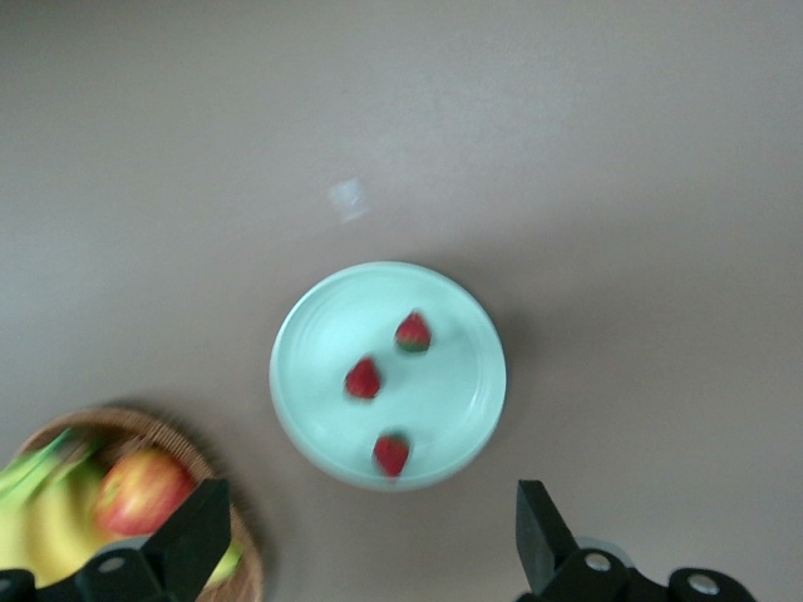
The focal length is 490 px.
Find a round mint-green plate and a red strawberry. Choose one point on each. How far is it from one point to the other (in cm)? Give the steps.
Round mint-green plate: pixel (442, 394), depth ≈ 42.7 cm
Red strawberry: pixel (364, 383), depth ≈ 40.6 cm
Difference across the image ≈ 6.8 cm
Depth difference = 42.7 - 40.6 = 2.1 cm
Distance = √(difference across the image² + depth difference²) = √(6.8² + 2.1²) = 7.1 cm
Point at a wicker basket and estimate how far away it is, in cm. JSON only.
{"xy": [127, 429], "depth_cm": 44.0}
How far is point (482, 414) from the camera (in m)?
0.416
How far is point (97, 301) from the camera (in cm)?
44.2
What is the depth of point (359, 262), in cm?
41.3
